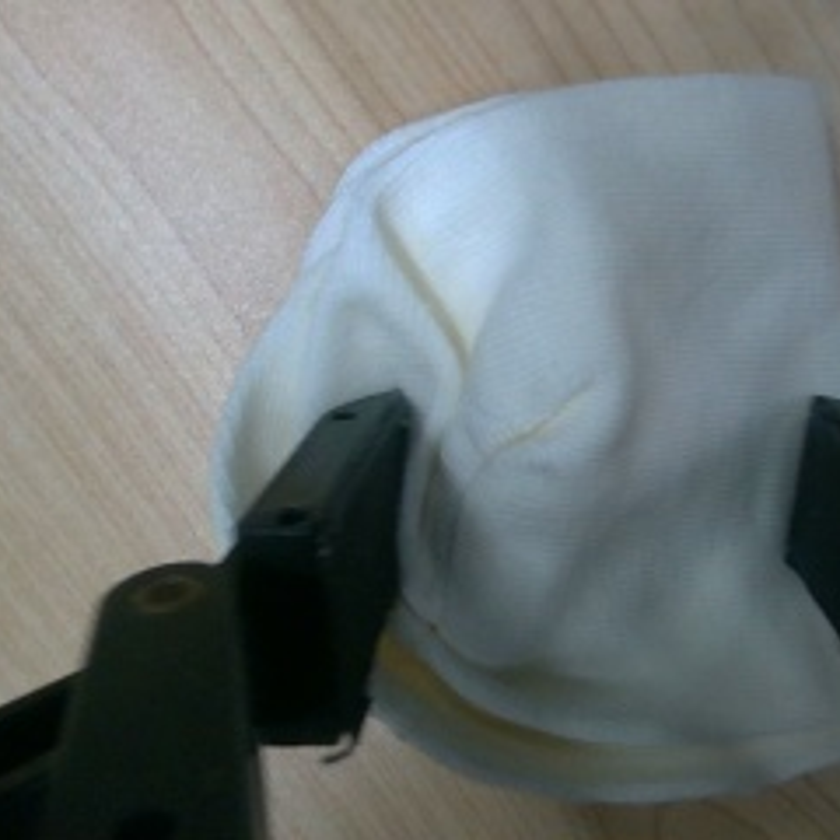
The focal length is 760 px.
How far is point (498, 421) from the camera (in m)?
0.086
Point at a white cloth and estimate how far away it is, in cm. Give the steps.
Position in the image: (572, 264)
Endpoints: (505, 98), (569, 795)
Span in pixels = √((569 - 505)² + (795 - 98)²) = 700 px
Real span ≈ 8.4 cm
Depth = focal length × real span / span in pixels = 760 × 8.4 / 700 = 9.1 cm
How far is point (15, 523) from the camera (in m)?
0.116
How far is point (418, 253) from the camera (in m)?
0.089
